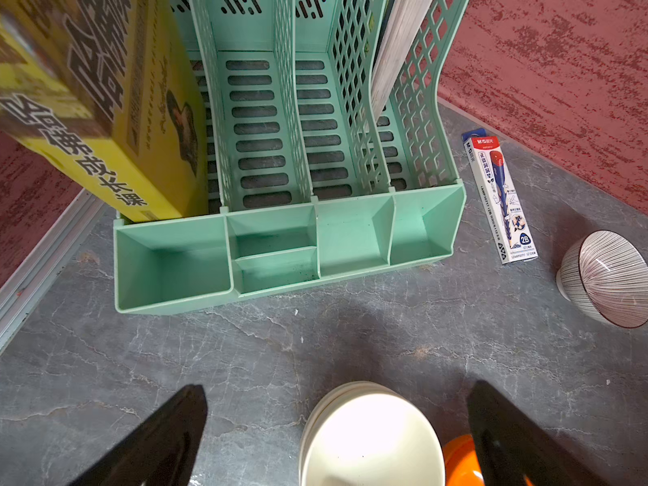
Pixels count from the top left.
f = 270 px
By how much, and which way, is the yellow book off to the side of the gripper?
=> Left: 4.2 inches.
Along the hand's up/down axis, how far is the yellow book from the gripper's pointing line?
=> Up: 3.8 inches.
Along the gripper's pointing direction, how far is the fingertip plane from the yellow book?
=> 2.7 inches.
Sideways move to line up with the mint-green plastic file rack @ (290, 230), please.
=> Left: 1.9 inches.
If the end effector travels 19 inches straight along where it's pointed, does it stop short of the mint-green plastic file rack?
=> No.
